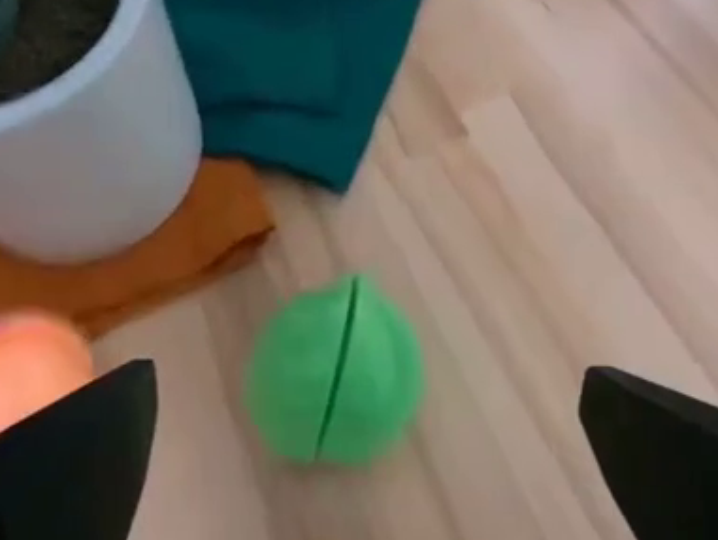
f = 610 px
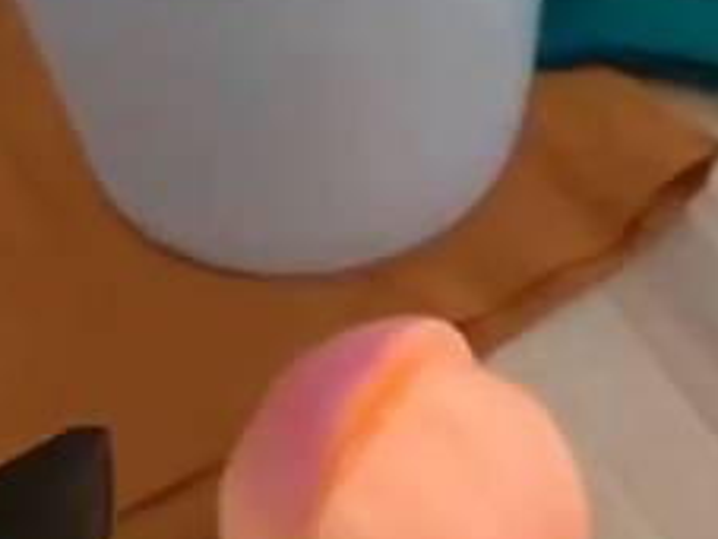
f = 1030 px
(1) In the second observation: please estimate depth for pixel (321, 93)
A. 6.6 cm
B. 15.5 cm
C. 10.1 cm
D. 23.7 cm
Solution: B. 15.5 cm
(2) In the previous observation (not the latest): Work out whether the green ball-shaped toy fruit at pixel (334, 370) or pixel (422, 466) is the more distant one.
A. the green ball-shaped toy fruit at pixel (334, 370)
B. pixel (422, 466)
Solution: B. pixel (422, 466)
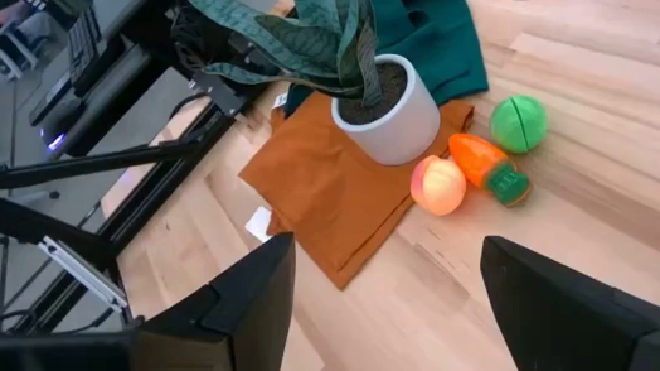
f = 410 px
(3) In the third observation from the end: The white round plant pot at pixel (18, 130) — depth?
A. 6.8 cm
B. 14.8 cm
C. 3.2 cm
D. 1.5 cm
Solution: B. 14.8 cm
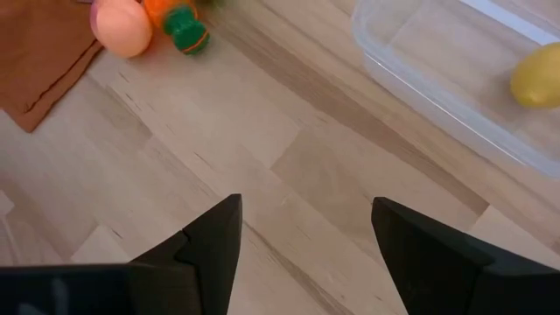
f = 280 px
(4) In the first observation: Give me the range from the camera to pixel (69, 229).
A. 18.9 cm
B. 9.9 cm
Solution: A. 18.9 cm
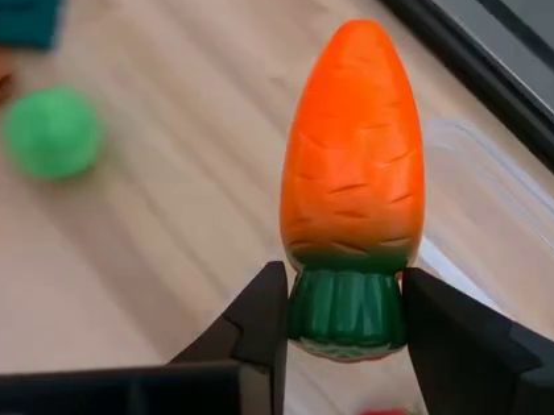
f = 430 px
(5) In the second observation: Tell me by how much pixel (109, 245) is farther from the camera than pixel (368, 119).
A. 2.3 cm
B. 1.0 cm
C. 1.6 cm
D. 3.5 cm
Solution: D. 3.5 cm
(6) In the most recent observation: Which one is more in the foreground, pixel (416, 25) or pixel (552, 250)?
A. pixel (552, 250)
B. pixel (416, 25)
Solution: A. pixel (552, 250)
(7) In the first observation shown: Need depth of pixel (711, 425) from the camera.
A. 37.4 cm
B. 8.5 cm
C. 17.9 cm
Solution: B. 8.5 cm
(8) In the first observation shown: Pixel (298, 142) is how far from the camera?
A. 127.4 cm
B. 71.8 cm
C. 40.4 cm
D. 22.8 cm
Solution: D. 22.8 cm
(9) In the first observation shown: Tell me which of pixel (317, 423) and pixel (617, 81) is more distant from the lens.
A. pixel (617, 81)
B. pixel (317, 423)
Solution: A. pixel (617, 81)
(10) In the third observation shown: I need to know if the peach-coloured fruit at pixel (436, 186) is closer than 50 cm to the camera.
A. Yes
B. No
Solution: A. Yes
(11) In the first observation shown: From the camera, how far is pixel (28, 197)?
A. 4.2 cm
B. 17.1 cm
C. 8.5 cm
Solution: B. 17.1 cm
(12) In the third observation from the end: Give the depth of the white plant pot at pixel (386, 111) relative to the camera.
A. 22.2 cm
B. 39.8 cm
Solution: B. 39.8 cm
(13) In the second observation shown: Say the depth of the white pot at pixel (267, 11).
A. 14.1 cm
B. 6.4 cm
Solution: A. 14.1 cm
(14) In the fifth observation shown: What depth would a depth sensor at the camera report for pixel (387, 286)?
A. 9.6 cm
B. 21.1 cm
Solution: A. 9.6 cm
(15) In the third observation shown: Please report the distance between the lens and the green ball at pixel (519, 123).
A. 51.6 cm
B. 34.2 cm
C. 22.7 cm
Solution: B. 34.2 cm
